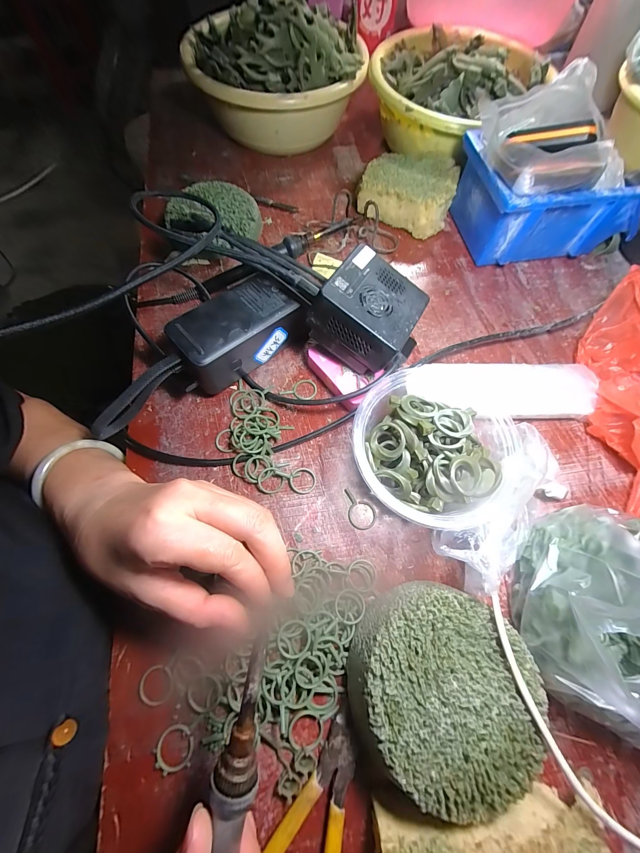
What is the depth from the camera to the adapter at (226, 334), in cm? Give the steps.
Edge pixels: (189, 373), (297, 301)
Actual span across the line of sight ≈ 11.7 cm
Apparent span = √((297 − 189)² + (373 − 301)²) = 130 px
Focal length ≈ 320 px
Depth = focal length × actual span ÷ apparent span = 320 × 11.7 ÷ 130 = 28.8 cm
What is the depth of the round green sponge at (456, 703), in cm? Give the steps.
Edge pixels: (393, 589), (486, 824)
Actual span across the line of sight ≈ 15.7 cm
Apparent span = √((486 − 393)² + (824 − 589)²) = 253 px
Depth = focal length × actual span ÷ apparent span = 320 × 15.7 ÷ 253 = 19.9 cm
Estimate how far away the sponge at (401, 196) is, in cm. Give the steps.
Edge pixels: (356, 194), (455, 194)
Actual span across the line of sight ≈ 11.9 cm
Apparent span = 455 − 356 = 99 px
Depth = focal length × actual span ÷ apparent span = 320 × 11.9 ÷ 99 = 38.5 cm
